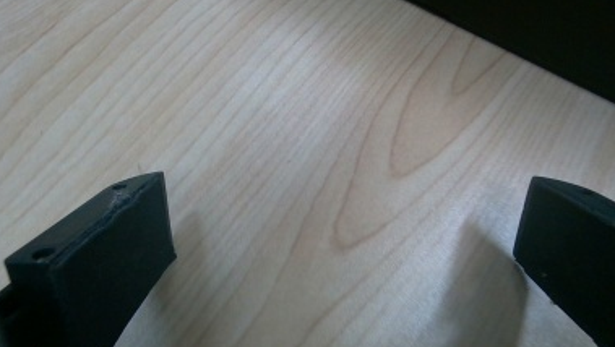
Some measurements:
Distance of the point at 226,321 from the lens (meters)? 0.088 meters
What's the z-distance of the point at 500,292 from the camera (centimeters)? 9.2 centimeters
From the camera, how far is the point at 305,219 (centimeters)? 9.9 centimeters
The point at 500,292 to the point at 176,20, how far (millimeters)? 140 millimeters
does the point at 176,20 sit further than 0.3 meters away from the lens no
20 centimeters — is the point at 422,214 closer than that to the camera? yes
